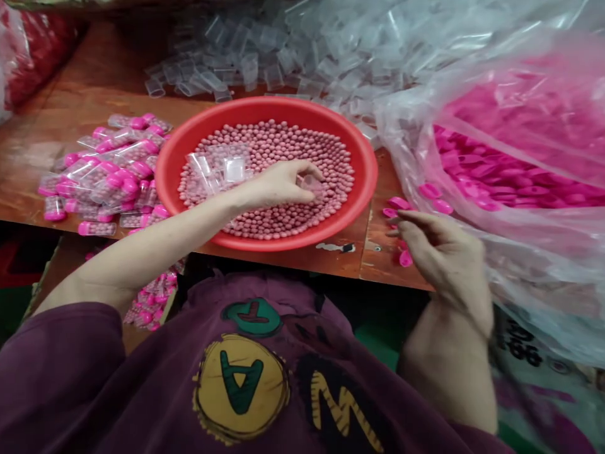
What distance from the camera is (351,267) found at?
1.358 ft

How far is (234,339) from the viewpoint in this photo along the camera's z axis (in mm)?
199

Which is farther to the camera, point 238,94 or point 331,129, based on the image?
point 238,94

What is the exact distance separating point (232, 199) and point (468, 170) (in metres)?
0.45

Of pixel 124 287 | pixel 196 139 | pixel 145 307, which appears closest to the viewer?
pixel 124 287

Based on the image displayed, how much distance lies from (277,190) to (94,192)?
0.34 meters

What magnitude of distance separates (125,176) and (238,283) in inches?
13.44

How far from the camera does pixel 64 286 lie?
15.5cm

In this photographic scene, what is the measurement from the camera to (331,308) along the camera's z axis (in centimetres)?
43.7

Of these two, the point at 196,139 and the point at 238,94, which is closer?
the point at 196,139

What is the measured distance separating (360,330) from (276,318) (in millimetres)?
575

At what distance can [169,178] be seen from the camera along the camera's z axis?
274mm

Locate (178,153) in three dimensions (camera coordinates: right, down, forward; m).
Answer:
(-0.201, -0.161, 0.282)

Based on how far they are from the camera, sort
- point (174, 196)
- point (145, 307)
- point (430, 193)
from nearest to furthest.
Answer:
point (174, 196) → point (430, 193) → point (145, 307)

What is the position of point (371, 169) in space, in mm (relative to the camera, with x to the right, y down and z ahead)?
(95, -113, 326)

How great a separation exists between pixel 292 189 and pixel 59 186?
430 millimetres

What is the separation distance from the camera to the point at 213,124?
0.30m

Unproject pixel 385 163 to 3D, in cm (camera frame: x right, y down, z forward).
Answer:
(16.1, -17.3, 46.5)

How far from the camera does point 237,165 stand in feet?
1.03

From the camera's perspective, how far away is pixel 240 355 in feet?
0.61

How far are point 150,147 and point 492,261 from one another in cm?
65.9

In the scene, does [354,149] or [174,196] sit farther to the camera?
[354,149]

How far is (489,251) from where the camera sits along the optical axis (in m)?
0.42
